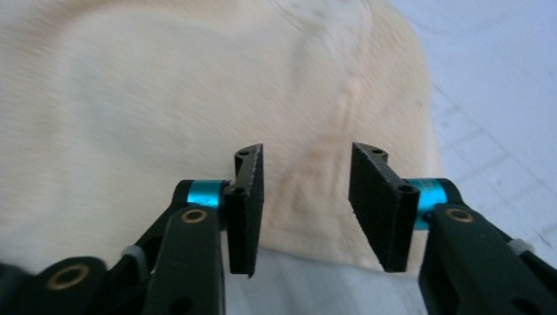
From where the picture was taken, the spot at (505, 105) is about 18.0 cm away.
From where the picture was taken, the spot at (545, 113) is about 17.4 cm away.
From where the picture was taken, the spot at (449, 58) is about 20.5 cm away.
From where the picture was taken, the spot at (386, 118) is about 17.5 cm away.
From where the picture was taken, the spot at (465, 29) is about 22.0 cm away.
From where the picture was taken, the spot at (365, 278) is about 13.4 cm away.
